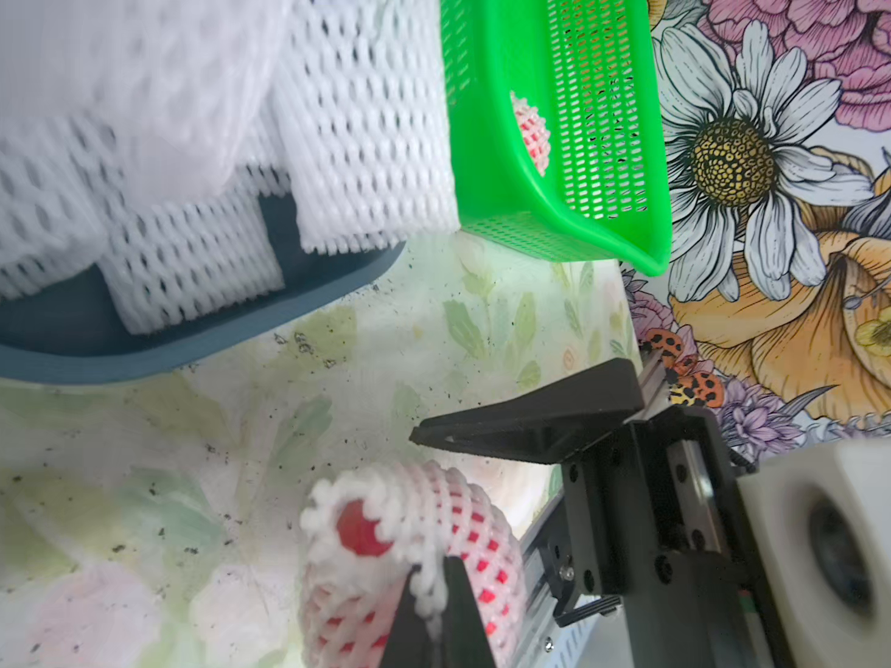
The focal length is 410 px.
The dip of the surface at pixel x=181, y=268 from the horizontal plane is 12°.
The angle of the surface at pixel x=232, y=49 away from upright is 82°.
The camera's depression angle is 42°.
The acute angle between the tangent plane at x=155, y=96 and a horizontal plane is 34°.
